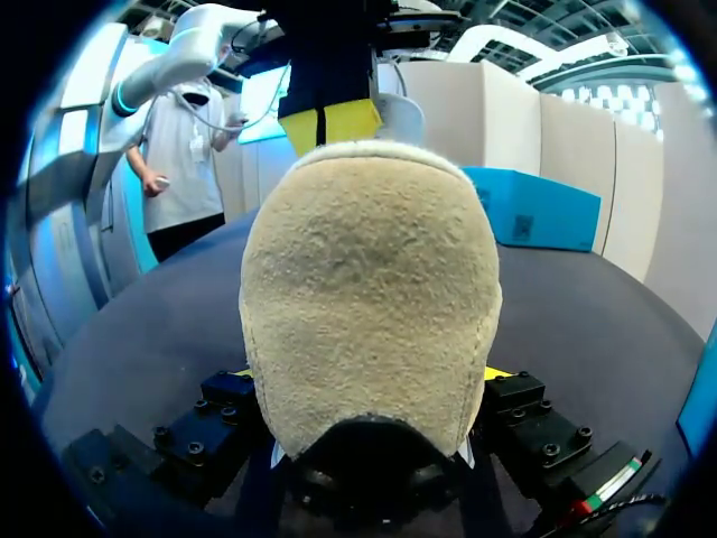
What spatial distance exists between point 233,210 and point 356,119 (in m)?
2.21

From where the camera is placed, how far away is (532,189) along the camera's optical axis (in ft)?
1.11

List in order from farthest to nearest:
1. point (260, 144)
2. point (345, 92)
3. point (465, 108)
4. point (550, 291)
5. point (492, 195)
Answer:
point (260, 144), point (465, 108), point (492, 195), point (550, 291), point (345, 92)

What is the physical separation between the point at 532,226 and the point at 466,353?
1.423ft

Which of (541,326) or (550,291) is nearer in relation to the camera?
(541,326)

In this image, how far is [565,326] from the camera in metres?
0.17

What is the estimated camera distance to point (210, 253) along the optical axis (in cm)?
34.1

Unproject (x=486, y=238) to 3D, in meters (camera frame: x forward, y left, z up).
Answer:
(0.056, -0.030, 0.010)

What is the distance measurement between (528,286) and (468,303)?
9.99 inches

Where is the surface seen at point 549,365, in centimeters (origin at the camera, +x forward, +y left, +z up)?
(13.3, -13.3, -6.8)

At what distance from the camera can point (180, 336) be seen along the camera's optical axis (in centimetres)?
15.4

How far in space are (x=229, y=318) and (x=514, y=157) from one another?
2.10m

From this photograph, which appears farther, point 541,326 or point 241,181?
point 241,181

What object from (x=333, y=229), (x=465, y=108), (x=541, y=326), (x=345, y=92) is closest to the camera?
(x=333, y=229)

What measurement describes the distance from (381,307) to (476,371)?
3.3 cm

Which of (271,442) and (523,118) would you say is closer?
(271,442)

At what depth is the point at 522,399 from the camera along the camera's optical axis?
2.45 inches

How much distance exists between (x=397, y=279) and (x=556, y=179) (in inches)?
93.08

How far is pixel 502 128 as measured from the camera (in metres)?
1.36

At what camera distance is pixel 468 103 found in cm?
130.9

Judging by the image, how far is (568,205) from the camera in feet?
1.14

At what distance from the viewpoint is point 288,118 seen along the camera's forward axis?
0.08 metres

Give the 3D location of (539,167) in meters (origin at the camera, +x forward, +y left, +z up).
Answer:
(1.636, -1.547, 1.011)
